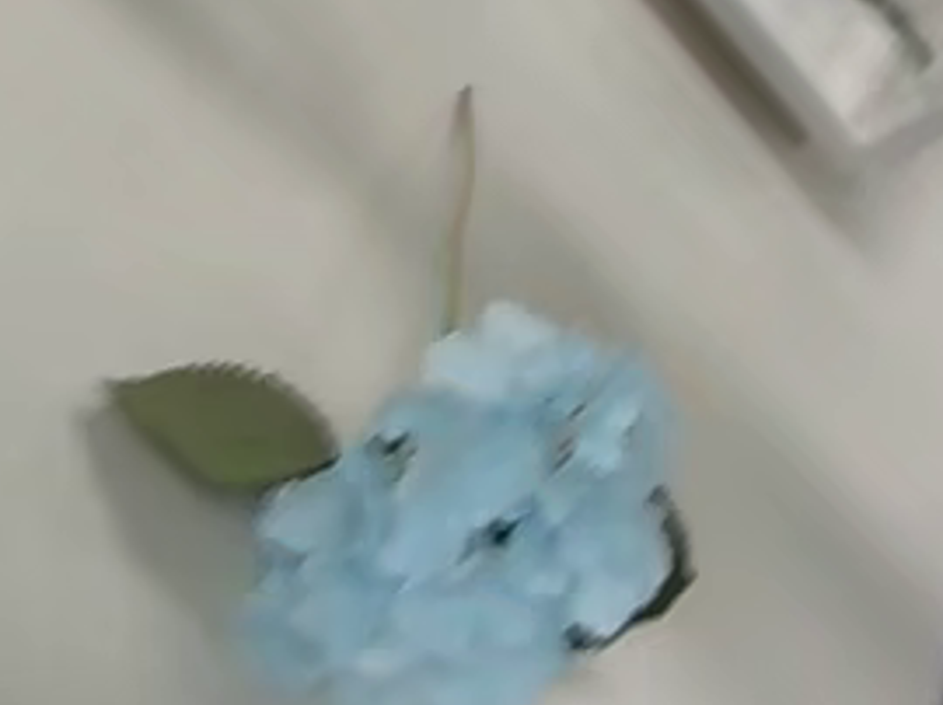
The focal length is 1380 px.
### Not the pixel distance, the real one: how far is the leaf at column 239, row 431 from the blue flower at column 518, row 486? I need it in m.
About 0.108 m.

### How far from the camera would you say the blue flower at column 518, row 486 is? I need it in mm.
About 412 mm.

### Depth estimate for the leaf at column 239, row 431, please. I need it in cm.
About 47.3 cm.

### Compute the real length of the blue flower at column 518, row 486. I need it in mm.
About 152 mm.

